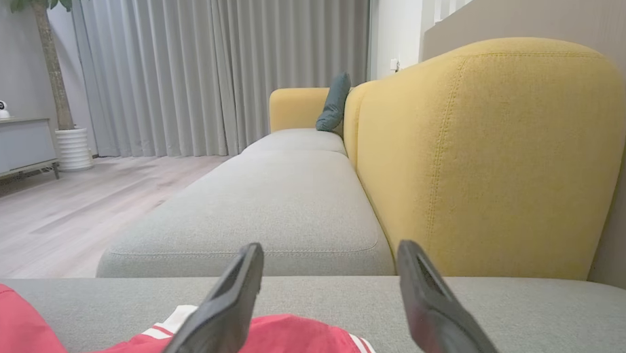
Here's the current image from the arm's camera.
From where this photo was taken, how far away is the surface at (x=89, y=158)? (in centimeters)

roughly 328.8 centimeters

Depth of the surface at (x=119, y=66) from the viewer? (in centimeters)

roughly 375.0 centimeters

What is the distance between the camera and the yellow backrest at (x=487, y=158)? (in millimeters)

roughly 479 millimeters

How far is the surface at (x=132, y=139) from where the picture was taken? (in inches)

roughly 153.2 inches

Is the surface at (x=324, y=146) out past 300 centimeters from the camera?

no

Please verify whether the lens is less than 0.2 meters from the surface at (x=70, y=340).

no

